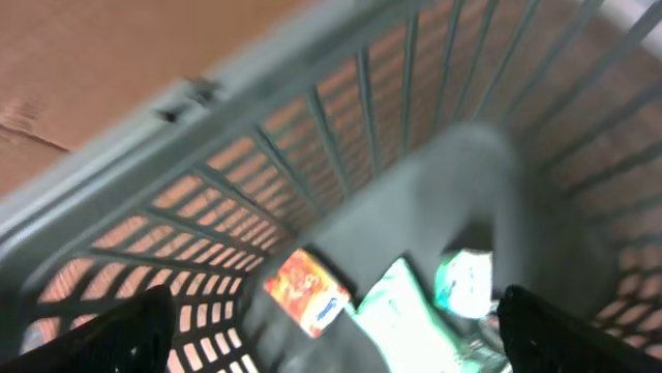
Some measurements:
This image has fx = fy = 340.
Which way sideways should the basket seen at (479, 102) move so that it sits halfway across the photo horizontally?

left

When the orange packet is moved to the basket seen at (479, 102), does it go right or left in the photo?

right

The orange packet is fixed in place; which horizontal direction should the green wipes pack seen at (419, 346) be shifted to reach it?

left

